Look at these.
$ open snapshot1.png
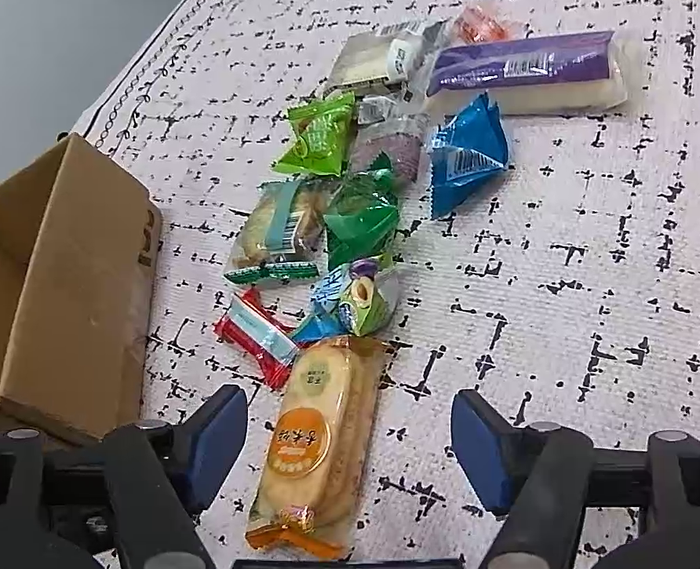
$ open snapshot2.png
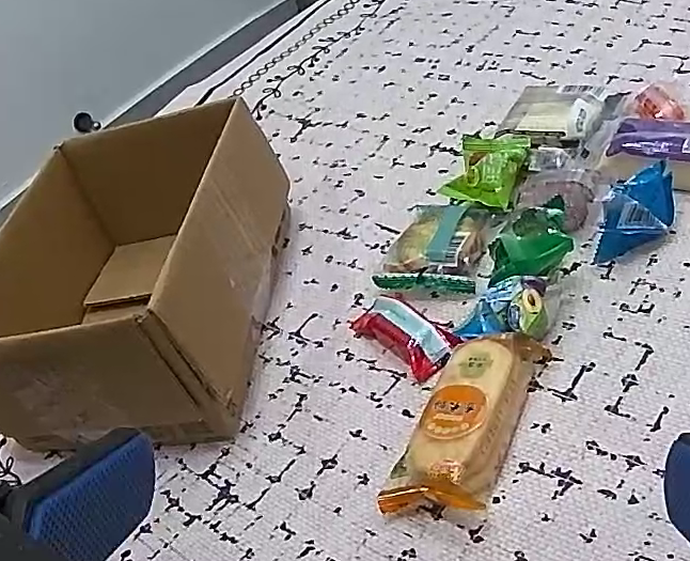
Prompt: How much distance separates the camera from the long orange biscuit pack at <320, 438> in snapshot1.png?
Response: 0.229 m

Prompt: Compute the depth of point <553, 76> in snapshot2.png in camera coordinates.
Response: 0.574 m

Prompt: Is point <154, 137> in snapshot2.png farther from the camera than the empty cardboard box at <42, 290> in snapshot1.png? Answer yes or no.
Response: Yes

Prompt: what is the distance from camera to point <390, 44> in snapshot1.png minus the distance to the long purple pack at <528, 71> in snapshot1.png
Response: 0.087 m

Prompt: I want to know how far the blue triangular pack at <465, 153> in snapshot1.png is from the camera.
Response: 0.270 m

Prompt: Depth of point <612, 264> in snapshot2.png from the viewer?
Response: 0.410 m

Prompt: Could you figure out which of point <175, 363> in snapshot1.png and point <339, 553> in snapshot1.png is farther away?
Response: Point <175, 363> in snapshot1.png

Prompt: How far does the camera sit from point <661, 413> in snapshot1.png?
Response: 0.196 m

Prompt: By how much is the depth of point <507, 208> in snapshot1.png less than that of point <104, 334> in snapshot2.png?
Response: 0.089 m

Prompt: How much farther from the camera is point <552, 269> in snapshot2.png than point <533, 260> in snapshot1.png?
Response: 0.169 m

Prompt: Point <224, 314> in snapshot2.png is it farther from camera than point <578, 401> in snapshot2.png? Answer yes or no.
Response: Yes

